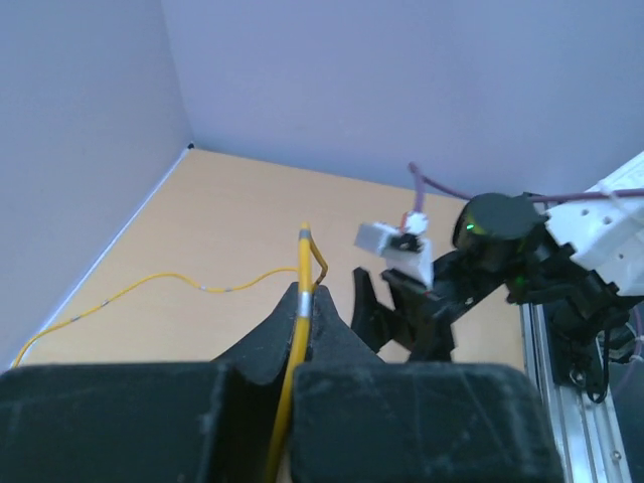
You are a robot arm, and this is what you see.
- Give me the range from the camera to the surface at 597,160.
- Roughly 73.1 centimetres.
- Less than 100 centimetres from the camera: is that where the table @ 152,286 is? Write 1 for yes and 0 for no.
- 1
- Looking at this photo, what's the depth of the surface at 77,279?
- Roughly 63.9 centimetres.
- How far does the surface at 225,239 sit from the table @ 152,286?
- Roughly 14.7 centimetres.
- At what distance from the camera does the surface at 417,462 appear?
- Roughly 2.9 centimetres.
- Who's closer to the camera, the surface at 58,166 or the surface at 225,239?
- The surface at 58,166.
